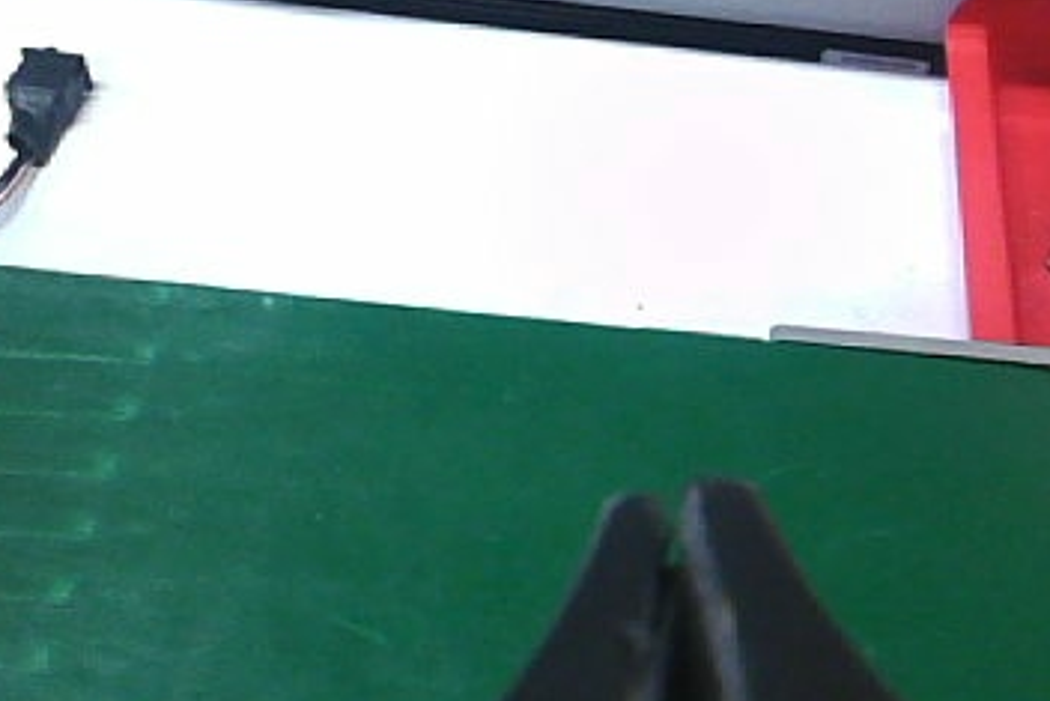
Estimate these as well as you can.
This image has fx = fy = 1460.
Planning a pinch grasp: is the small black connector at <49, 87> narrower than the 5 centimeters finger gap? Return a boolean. True
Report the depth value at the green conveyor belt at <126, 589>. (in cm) 30.8 centimeters or so.
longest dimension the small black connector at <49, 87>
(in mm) It's 38 millimeters long.
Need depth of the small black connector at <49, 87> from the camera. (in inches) Around 18.7 inches.
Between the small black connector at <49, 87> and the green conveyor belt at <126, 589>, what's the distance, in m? I'd say 0.223 meters.
